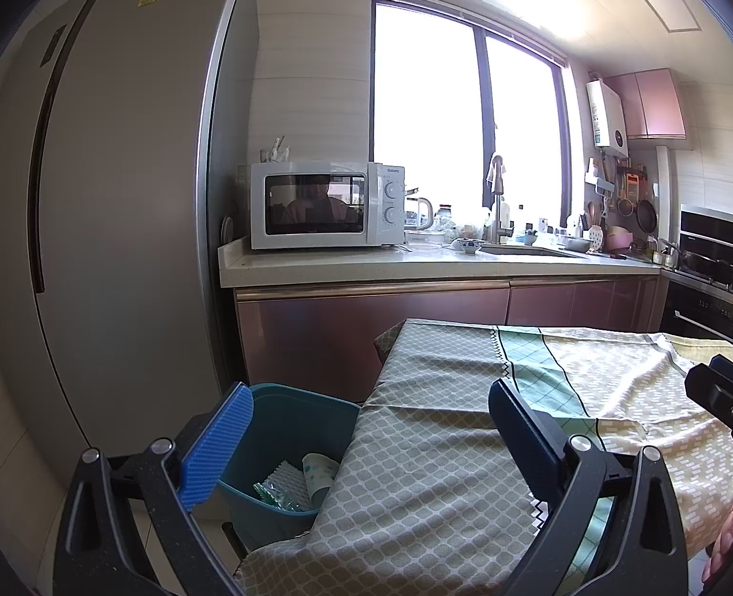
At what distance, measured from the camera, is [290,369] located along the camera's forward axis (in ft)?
2.244

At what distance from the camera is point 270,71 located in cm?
91.6

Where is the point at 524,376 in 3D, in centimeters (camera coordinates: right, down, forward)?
(20.8, 10.4, 33.9)

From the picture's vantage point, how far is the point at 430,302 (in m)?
0.722

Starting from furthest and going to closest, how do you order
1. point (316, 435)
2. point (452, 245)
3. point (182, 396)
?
point (452, 245) → point (182, 396) → point (316, 435)

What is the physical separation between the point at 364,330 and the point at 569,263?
2.409 feet

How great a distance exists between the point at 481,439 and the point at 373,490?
0.369ft

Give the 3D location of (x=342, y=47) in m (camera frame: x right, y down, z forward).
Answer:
(-0.110, -1.120, 0.958)

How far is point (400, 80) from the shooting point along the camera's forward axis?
3.858 ft

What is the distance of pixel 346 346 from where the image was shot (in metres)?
0.699

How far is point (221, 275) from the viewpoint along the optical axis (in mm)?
576

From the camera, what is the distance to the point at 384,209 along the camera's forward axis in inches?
33.22

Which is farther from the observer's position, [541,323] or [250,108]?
[250,108]

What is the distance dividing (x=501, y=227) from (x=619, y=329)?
818mm

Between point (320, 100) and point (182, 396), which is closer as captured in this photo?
point (182, 396)

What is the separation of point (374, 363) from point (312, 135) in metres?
0.921

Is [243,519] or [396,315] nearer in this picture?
[243,519]

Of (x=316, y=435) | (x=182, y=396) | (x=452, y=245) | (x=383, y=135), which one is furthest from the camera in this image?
(x=383, y=135)

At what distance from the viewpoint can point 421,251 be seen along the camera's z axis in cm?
86.0

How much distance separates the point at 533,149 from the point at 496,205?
2.261ft

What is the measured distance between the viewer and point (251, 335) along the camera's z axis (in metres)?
0.637

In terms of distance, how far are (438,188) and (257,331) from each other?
113.2cm

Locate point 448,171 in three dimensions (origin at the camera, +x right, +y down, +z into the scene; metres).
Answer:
(0.414, -0.644, 1.358)
